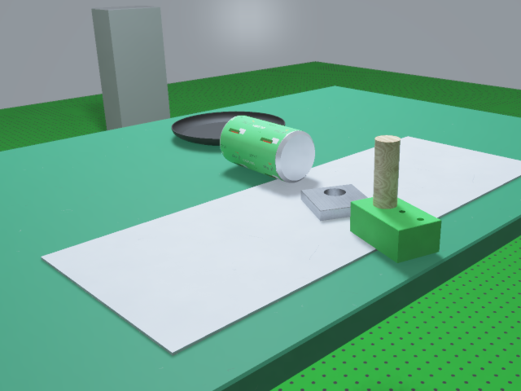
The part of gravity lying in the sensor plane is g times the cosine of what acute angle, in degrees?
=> 21
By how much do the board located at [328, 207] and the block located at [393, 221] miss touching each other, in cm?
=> 2.7
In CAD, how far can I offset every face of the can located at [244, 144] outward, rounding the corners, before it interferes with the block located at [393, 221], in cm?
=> 14.8
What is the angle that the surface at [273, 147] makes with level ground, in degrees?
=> 61
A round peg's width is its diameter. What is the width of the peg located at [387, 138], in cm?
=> 2.4
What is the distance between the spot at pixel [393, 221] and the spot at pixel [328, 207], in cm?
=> 10.8
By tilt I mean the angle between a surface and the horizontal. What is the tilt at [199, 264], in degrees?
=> 0
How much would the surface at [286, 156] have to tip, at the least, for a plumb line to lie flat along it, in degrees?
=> 0
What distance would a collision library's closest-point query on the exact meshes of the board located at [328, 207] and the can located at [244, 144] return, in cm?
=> 4.6
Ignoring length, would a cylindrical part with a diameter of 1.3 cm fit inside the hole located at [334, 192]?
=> yes
